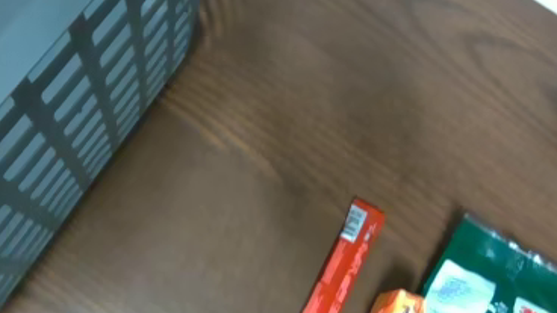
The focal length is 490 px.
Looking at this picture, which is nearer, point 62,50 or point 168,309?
point 62,50

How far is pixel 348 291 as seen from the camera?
424mm

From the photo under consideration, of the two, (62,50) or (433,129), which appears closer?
(62,50)

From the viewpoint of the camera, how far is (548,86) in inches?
20.79

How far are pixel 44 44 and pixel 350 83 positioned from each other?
0.330 meters

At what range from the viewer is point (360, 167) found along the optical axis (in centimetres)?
46.6

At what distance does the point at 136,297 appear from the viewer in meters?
0.401

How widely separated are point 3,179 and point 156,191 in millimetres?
194

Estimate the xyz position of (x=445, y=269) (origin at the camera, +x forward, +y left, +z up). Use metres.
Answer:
(0.419, -0.147, -0.100)

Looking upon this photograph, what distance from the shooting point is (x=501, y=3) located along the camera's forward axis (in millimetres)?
554

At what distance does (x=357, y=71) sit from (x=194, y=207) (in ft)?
0.695

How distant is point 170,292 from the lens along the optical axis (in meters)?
0.406

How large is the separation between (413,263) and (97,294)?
0.275 meters

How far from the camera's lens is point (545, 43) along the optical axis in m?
0.547

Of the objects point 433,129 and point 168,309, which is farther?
point 433,129

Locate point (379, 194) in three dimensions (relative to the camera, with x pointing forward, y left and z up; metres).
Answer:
(0.460, -0.095, -0.036)

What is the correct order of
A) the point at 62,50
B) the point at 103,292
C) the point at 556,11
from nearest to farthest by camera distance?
1. the point at 62,50
2. the point at 103,292
3. the point at 556,11

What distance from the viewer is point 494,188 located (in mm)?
479

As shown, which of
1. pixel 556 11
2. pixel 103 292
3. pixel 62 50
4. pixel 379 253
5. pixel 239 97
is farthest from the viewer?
pixel 556 11

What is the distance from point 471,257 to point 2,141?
367mm

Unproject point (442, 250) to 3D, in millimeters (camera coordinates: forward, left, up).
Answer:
(451, -155, -88)

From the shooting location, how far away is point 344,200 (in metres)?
0.452

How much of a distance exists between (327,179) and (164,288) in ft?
0.569
